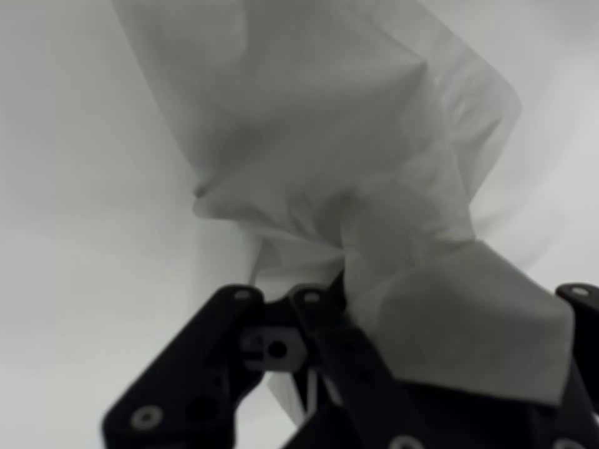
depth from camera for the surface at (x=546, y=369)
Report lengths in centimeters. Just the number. 9
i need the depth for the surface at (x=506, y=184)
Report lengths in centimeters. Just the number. 19
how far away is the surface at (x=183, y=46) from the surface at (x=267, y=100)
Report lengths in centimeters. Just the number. 3
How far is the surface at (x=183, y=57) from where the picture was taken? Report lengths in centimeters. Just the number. 14
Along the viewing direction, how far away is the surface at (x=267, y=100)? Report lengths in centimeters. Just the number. 15
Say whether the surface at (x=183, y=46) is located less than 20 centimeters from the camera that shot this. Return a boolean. true
